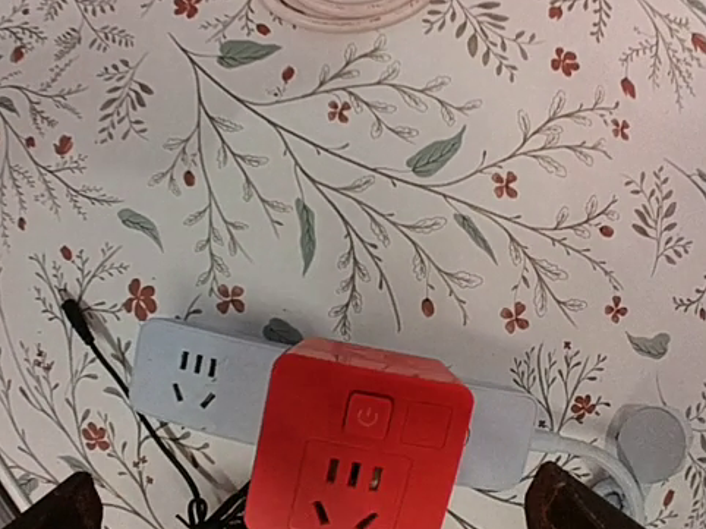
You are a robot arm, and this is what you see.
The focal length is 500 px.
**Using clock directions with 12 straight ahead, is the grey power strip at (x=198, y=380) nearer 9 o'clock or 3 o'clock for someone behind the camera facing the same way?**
9 o'clock

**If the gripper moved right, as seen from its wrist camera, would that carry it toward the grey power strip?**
no

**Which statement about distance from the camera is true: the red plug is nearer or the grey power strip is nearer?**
the red plug is nearer

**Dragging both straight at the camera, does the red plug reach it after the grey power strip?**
no

